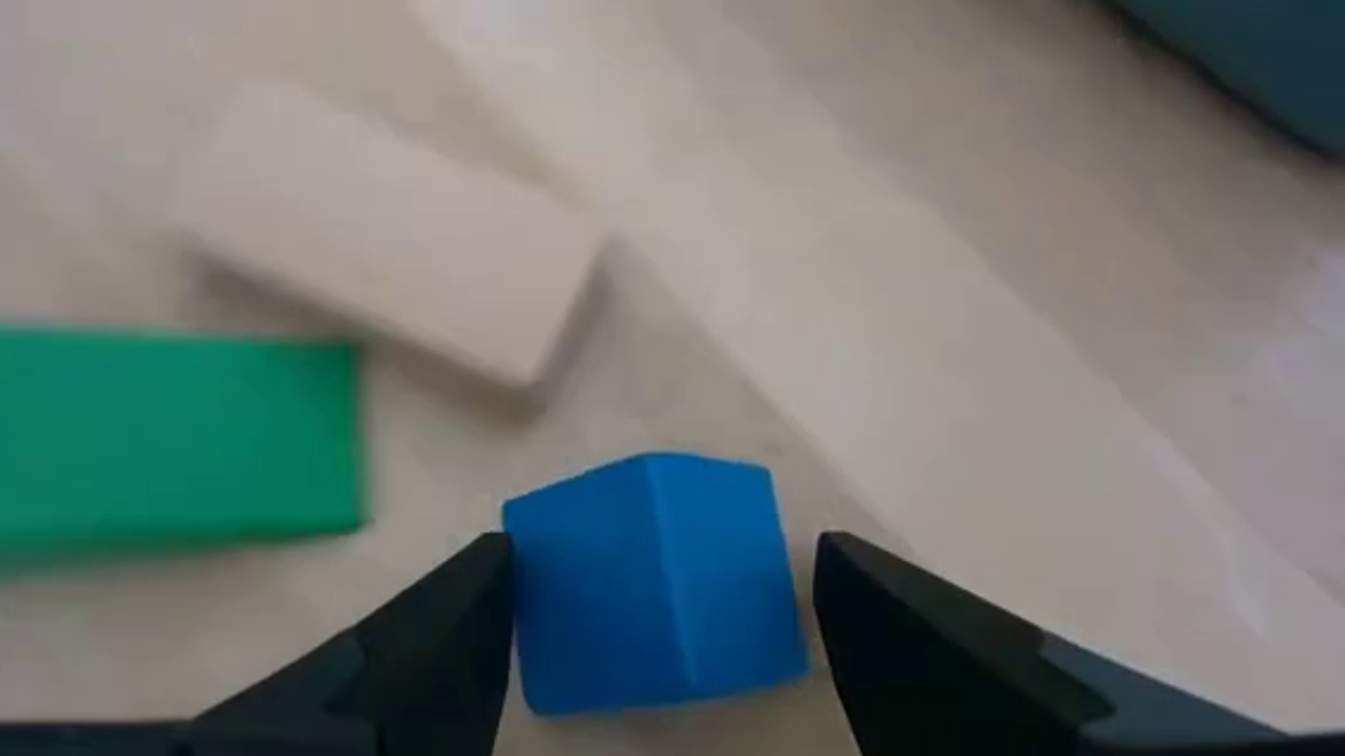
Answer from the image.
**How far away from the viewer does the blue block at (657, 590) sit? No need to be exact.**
From the lens, the blue block at (657, 590) is about 8cm away.

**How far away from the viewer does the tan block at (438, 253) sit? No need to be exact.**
From the lens, the tan block at (438, 253) is about 10cm away.

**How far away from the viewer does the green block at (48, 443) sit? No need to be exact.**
From the lens, the green block at (48, 443) is about 9cm away.

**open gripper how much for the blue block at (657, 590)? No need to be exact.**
Measured across, the blue block at (657, 590) comes to 3cm.

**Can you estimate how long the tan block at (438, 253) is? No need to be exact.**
The true length of the tan block at (438, 253), not its pixel size, is 5cm.

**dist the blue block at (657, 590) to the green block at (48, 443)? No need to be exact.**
The actual distance between the blue block at (657, 590) and the green block at (48, 443) is close to 7cm.

